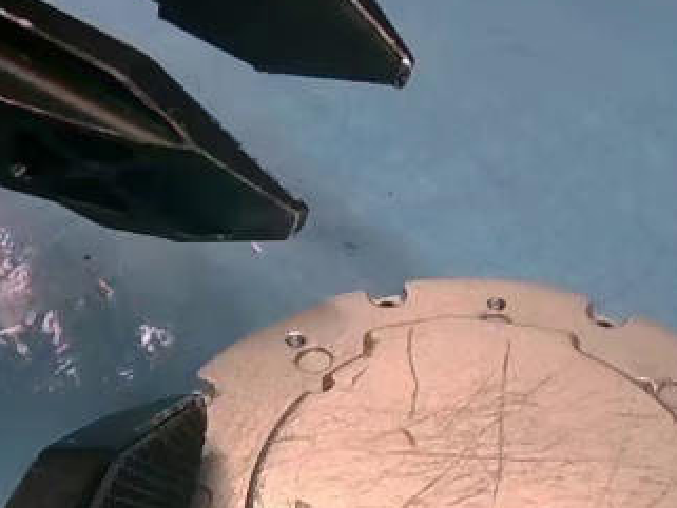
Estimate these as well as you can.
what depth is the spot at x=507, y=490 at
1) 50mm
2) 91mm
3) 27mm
2)
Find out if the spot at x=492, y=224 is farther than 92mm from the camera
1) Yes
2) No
1)
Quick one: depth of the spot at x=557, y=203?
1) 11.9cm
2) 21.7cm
2)
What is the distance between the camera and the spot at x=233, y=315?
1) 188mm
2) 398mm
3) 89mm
1)
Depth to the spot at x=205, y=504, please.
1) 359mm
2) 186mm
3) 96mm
3)
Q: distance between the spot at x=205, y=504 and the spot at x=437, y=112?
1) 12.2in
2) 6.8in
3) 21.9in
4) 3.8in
2)
